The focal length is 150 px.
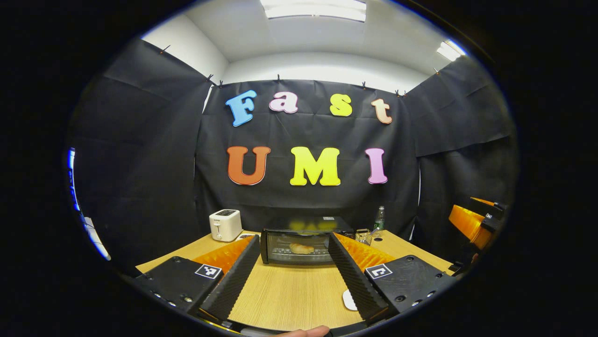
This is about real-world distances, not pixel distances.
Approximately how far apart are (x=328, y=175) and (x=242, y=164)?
59.1 cm

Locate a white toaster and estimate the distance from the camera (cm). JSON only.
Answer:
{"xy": [225, 224], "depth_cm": 61.1}

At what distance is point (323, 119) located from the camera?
1059mm

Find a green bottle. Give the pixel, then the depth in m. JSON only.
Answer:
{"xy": [379, 219], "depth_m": 0.716}

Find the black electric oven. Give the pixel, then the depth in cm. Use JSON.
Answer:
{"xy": [299, 232], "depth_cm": 46.7}

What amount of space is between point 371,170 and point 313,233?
738 millimetres

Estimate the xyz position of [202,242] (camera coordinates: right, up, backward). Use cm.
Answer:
(-46.5, -39.6, -54.5)

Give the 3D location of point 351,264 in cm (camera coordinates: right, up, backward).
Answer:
(3.8, -7.5, -8.1)

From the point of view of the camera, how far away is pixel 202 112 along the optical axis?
0.928 metres

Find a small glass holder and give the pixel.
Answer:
(363, 236)

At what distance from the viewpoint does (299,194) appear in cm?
96.0

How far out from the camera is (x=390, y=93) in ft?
3.615

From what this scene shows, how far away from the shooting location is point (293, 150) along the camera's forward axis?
1005 mm

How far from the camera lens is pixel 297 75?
1.210 metres

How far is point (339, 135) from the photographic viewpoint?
41.49 inches

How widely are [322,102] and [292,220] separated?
1.011 meters

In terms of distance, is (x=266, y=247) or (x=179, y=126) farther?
(x=179, y=126)

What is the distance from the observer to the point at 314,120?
105.2cm

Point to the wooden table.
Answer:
(289,290)

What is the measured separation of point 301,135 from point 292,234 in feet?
2.548

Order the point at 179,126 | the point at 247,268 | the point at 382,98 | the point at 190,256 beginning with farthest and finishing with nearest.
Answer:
the point at 382,98, the point at 179,126, the point at 190,256, the point at 247,268
